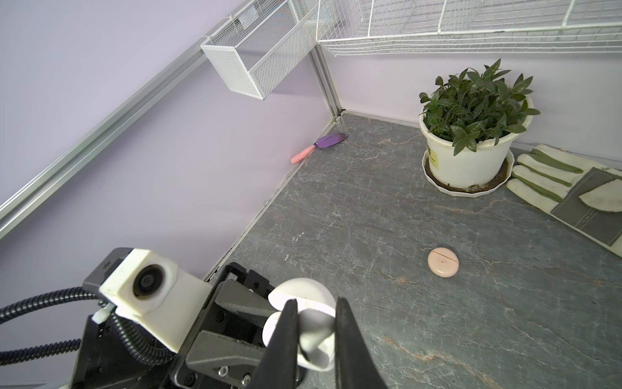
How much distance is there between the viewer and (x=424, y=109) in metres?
0.42

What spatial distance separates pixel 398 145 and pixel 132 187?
0.65 metres

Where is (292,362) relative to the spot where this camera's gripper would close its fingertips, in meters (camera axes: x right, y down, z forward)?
(-0.006, -0.001, -0.029)

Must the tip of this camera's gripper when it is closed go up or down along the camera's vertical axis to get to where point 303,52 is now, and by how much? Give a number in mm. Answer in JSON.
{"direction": "up", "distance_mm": 326}

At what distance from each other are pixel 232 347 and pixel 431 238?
414 mm

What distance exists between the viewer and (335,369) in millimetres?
63

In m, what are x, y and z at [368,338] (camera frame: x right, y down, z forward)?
(0.098, 0.256, 0.393)

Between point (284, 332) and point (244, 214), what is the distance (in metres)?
0.64

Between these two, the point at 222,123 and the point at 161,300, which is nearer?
the point at 161,300

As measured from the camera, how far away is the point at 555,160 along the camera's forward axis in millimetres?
418

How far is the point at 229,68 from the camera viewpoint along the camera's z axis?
17.36 inches

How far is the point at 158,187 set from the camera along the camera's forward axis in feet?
1.65

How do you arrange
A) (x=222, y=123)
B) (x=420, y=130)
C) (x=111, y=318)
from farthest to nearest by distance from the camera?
(x=420, y=130) > (x=222, y=123) > (x=111, y=318)

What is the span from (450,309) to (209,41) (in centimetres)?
66.5

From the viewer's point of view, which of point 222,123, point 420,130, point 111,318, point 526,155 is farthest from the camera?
point 420,130

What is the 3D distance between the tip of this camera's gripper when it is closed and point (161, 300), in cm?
12.7

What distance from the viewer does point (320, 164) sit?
684 mm

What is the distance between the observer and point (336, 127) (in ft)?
2.47

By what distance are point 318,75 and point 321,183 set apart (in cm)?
34.5

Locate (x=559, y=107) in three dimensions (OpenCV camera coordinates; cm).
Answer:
(45.0, -13.7, 40.0)

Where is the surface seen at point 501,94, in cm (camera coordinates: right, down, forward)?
(28.7, -13.3, 33.5)

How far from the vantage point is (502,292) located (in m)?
0.35

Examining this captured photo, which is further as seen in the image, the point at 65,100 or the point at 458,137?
the point at 65,100

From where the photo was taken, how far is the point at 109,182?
1.450 ft

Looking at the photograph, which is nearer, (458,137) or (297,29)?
(458,137)

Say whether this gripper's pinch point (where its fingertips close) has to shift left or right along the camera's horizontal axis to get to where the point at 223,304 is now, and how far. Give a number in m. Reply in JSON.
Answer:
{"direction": "left", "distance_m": 0.074}

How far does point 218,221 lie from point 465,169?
24.14 inches
